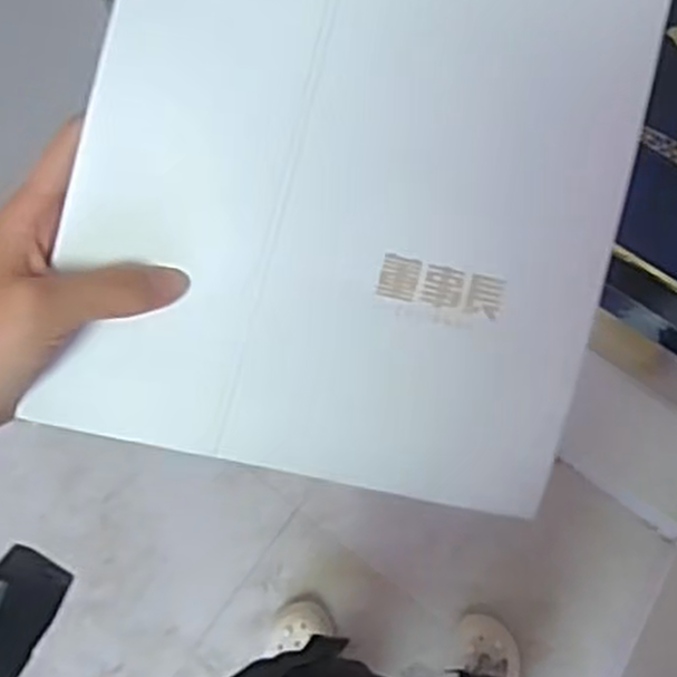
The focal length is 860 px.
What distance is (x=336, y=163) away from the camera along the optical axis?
0.342 m

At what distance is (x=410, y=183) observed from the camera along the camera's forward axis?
0.351 m

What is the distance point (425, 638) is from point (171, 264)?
3.643 feet

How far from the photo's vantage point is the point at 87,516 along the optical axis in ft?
4.492

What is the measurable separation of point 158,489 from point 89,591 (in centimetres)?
16.8

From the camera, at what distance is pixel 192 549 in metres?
1.392

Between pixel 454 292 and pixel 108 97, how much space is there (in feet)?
0.512

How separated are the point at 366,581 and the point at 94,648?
1.330 feet

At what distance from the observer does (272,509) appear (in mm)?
1399

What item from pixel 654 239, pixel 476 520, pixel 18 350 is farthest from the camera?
pixel 476 520

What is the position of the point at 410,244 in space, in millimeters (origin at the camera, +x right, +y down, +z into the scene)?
(30, -40, 355)

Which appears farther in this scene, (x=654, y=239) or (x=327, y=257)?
(x=654, y=239)

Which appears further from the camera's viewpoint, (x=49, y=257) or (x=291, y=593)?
(x=291, y=593)

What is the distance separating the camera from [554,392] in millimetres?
373

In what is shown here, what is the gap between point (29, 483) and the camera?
1342 millimetres

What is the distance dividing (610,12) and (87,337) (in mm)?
256

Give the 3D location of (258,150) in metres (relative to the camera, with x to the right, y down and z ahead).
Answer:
(-0.032, -0.075, 0.336)

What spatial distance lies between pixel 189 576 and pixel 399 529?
32.7 cm

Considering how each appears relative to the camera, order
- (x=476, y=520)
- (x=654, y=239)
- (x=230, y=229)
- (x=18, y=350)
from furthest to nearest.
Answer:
1. (x=476, y=520)
2. (x=654, y=239)
3. (x=230, y=229)
4. (x=18, y=350)

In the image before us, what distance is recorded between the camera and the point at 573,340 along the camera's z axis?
1.211 feet

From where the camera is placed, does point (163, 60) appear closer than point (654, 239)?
Yes

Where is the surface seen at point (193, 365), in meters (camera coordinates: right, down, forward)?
(-0.058, 0.009, 0.357)

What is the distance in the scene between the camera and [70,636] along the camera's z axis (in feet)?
4.386
